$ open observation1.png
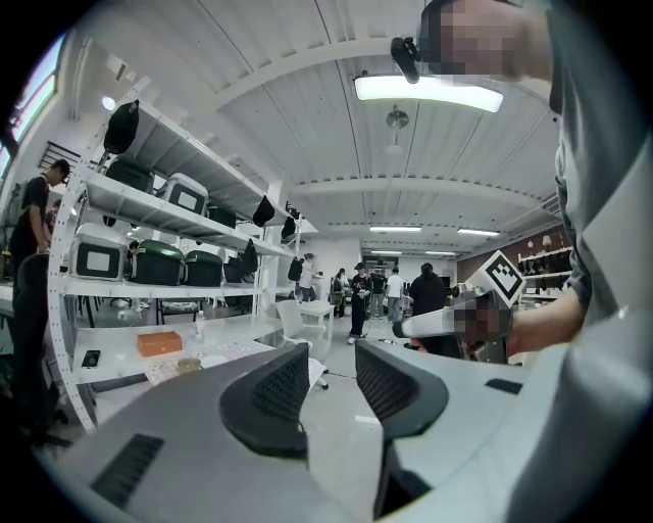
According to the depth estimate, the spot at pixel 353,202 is 3.22 m from the camera.
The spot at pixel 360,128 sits 1.43 m from the camera.
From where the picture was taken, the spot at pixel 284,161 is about 2.09 m away.
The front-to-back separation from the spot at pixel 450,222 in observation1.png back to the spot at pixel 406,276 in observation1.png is 1.41 m.
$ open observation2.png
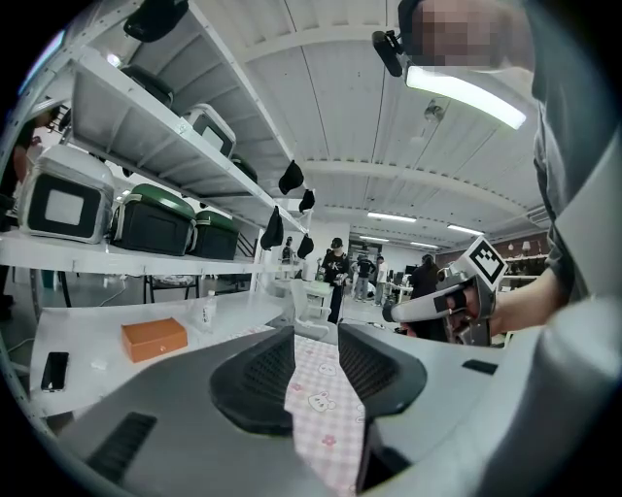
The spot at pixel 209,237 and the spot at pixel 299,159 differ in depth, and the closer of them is the spot at pixel 209,237.
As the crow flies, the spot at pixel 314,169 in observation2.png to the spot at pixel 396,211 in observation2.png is 2.65 m.
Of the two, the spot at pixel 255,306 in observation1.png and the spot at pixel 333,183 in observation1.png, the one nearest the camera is the spot at pixel 255,306 in observation1.png.
